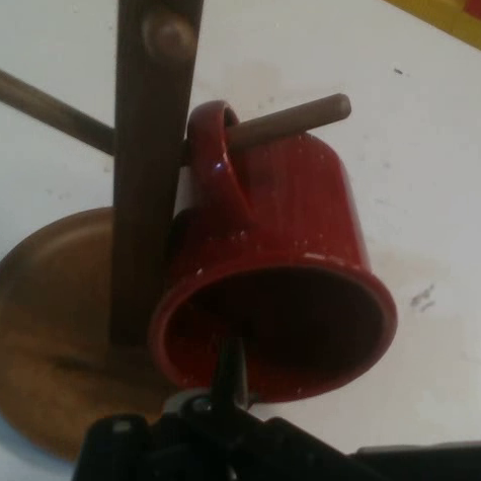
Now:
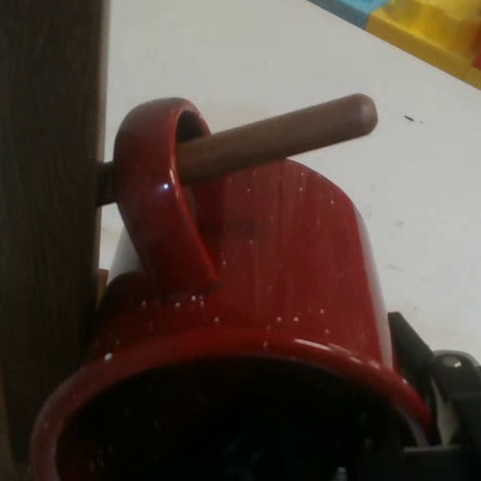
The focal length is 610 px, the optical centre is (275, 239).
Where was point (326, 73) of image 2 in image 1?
[325, 33]
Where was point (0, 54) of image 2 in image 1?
[138, 88]
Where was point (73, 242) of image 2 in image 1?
[167, 190]
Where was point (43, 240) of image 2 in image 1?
[150, 189]
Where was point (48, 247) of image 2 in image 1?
[152, 193]
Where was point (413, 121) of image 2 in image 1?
[402, 73]
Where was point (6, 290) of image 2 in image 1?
[124, 220]
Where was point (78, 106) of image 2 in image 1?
[177, 113]
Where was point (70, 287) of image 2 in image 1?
[163, 217]
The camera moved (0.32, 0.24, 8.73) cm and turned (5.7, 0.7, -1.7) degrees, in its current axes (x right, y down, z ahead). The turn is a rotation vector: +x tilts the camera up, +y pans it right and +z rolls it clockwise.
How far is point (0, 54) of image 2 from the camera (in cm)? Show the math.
In image 1: (138, 88)
Lens distortion: small
Corrected for the turn = (138, 88) rotated by (-5.7, -0.7, 1.7) degrees = (136, 147)
Parallax in x = 136 - 0 = 136 px
Pixels from centre = 136 - 275 = -139 px
Depth = (focal length * move right - pixels from centre * move ahead) / parallax = (610 * 0.32 - (-139) * 8.73) / 136 = (195.2 - (-1213.47)) / 136 = 1408.67 / 136 = 10.4 cm
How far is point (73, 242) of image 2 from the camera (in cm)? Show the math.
In image 1: (167, 190)
Lens distortion: small
Corrected for the turn = (167, 190) rotated by (-5.7, -0.7, 1.7) degrees = (160, 247)
Parallax in x = 160 - 73 = 87 px
Pixels from centre = 160 - 275 = -115 px
Depth = (focal length * move right - pixels from centre * move ahead) / parallax = (610 * 0.32 - (-115) * 8.73) / 87 = (195.2 - (-1003.95)) / 87 = 1199.15 / 87 = 13.8 cm
